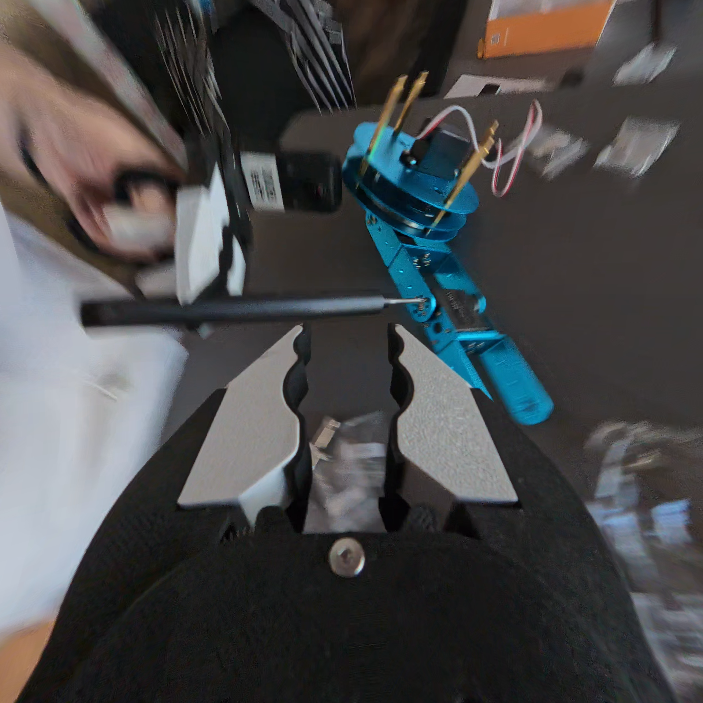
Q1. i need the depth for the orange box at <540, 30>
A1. Roughly 79.0 centimeters from the viewpoint.

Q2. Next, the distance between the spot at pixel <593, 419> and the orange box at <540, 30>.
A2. Around 113.2 centimeters, point to point.

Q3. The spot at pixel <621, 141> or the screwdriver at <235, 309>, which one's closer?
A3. The closer one is the screwdriver at <235, 309>.

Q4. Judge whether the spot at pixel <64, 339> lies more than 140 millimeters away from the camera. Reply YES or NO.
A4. YES

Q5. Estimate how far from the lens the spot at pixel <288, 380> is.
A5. The depth is 9.7 centimeters.

